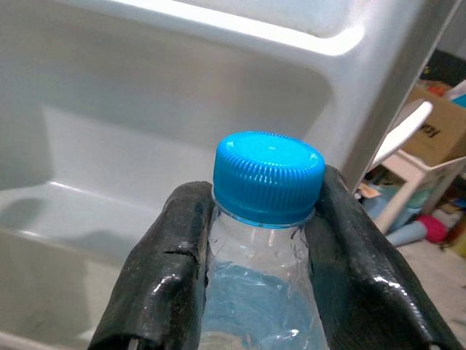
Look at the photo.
The distance between the camera and the blue cap comes out to 67 millimeters.
distance from the blue cap located at column 267, row 174 to the bottle located at column 275, row 189 is roughly 4 millimeters
The true width of the blue cap is 27 millimeters.
From the lens, the bottle is about 68 millimeters away.
